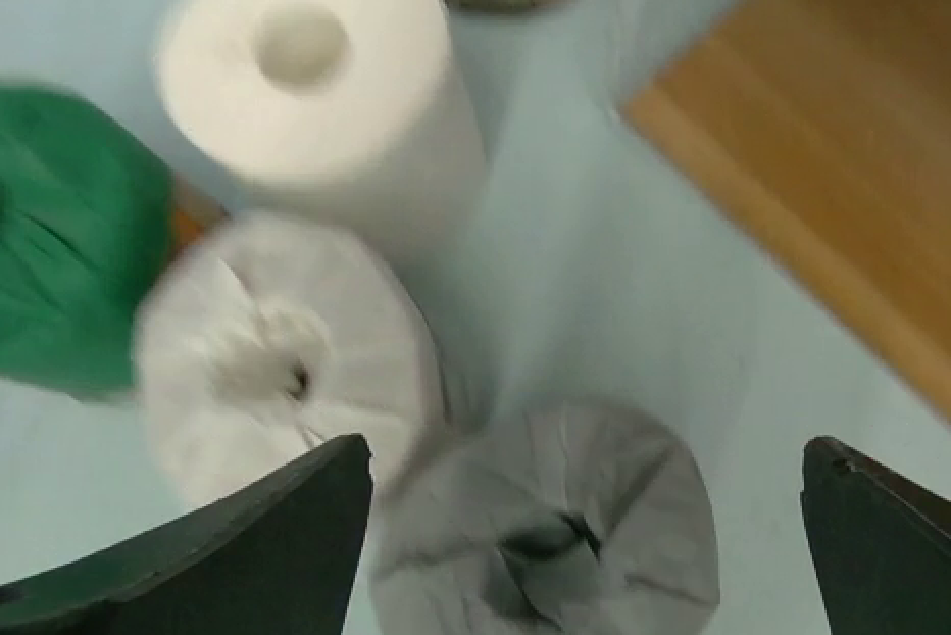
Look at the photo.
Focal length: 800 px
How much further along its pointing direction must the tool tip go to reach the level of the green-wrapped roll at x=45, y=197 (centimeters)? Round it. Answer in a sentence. Depth-wise, along the approach, the green-wrapped roll at x=45, y=197 lies in front of the fingers by 13 cm.
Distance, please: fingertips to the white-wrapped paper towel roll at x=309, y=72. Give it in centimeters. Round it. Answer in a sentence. The gap between the jaw tips and the white-wrapped paper towel roll at x=309, y=72 is about 24 cm.
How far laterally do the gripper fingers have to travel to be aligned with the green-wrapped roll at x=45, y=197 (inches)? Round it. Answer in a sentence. To line the gripper up with the green-wrapped roll at x=45, y=197, it needs to move 7 in left.
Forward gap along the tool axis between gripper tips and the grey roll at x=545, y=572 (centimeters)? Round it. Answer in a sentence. The forward distance from the fingertips along the approach axis to the grey roll at x=545, y=572 is 3 cm.
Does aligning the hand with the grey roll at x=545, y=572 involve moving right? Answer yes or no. No
